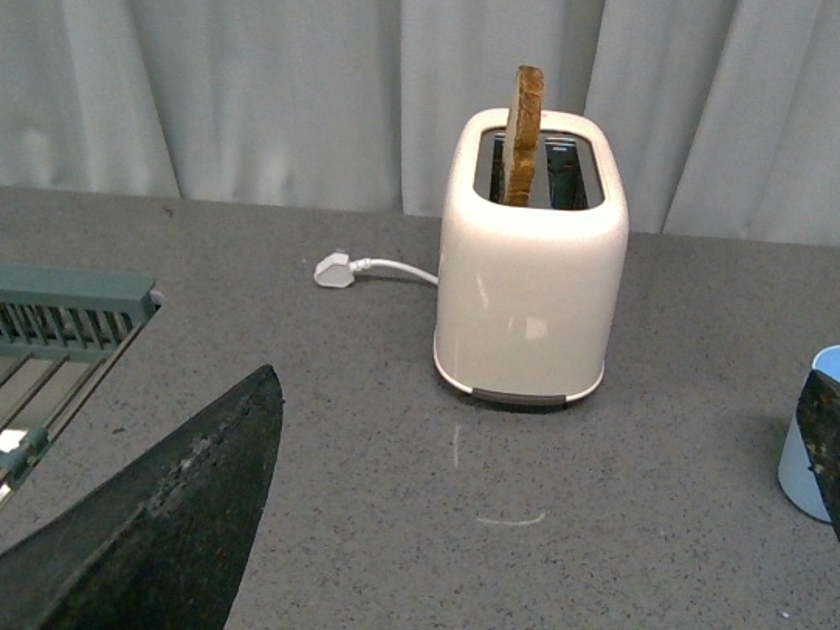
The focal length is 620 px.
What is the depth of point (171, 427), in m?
0.450
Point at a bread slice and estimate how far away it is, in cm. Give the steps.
Position in the image: (529, 90)
Opposite edges: (513, 205), (529, 67)
Apparent span = √((529 − 513)² + (205 − 67)²) = 139 px
Physical span ≈ 9.6 cm
Depth = focal length × physical span / apparent span = 620 × 9.6 / 139 = 42.8 cm
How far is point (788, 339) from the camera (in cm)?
57.6
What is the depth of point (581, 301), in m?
0.423
